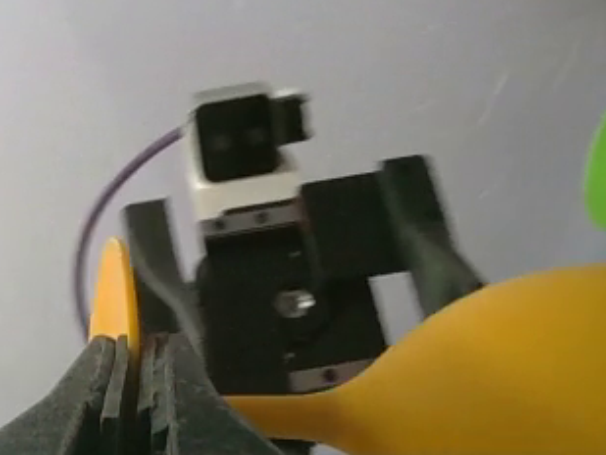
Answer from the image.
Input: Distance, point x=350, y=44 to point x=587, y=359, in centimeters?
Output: Taking depth into account, point x=350, y=44 and point x=587, y=359 are 65.0cm apart.
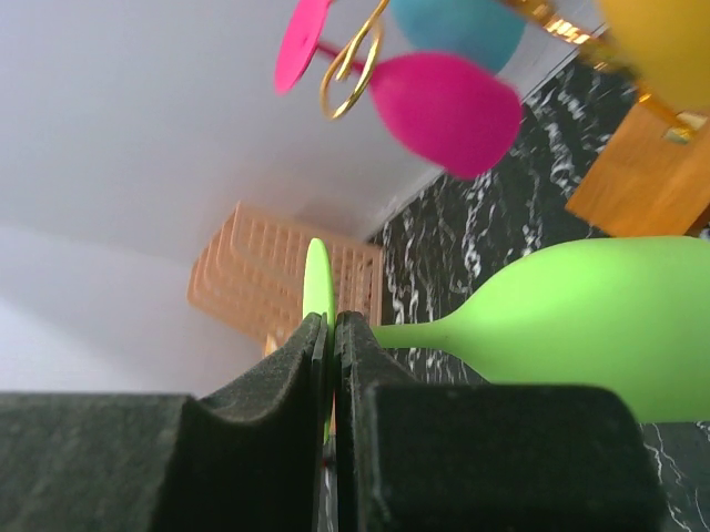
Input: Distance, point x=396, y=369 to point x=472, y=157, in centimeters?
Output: Taking depth into account, point x=396, y=369 and point x=472, y=157 are 27.4cm apart.
